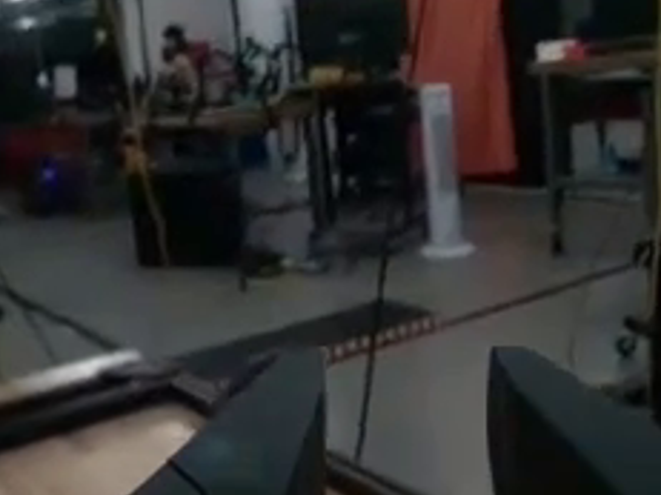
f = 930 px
Could you estimate how far the spot at pixel (x=210, y=47) is from the camera?
(A) 2.81 meters
(B) 5.78 meters
(C) 1.37 meters
=> (B)
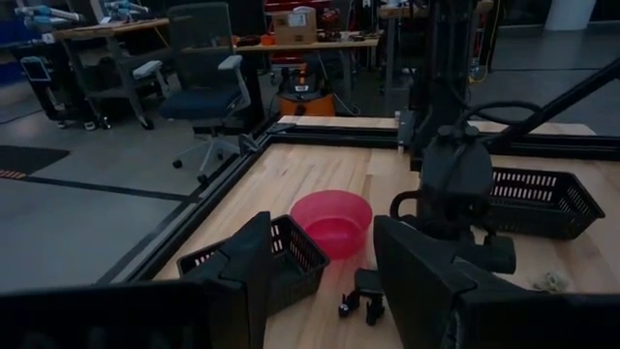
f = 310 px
Could you estimate how far the spot at pixel (x=536, y=40) is from the camera?
(A) 22.62 meters
(B) 4.75 meters
(C) 10.36 meters
=> (B)
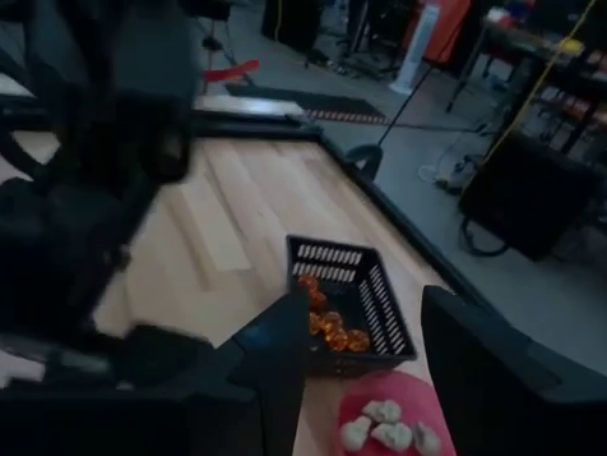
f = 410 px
Could you estimate how far the spot at pixel (x=255, y=371) is from the camera?
(A) 0.13 meters
(B) 0.26 meters
(C) 0.03 meters
(D) 0.06 meters
=> (D)
